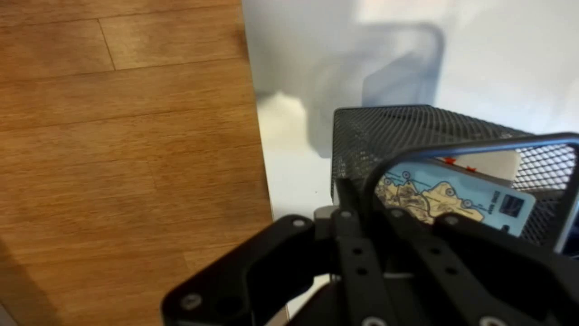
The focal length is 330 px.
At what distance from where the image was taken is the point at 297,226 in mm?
118

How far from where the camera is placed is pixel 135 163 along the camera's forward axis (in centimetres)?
110.1

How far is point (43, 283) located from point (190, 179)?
2.605 feet

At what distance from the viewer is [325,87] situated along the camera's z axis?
0.261 meters

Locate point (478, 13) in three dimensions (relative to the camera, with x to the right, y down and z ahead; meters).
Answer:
(0.137, -0.110, 0.242)

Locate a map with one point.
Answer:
(456,192)

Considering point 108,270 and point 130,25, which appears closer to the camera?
point 130,25

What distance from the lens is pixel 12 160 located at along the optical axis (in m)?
1.070

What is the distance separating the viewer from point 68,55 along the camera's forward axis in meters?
0.930

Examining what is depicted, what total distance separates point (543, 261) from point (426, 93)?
19.5cm

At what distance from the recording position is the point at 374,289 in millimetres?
80

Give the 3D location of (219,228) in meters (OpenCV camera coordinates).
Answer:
(-0.268, 0.237, 1.240)

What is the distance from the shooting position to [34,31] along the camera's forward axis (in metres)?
0.896

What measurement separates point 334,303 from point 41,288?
5.486 feet

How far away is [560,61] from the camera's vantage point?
0.261 m

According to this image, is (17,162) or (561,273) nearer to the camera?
(561,273)

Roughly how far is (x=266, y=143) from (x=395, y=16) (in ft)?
0.453

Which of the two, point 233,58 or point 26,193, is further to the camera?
point 26,193
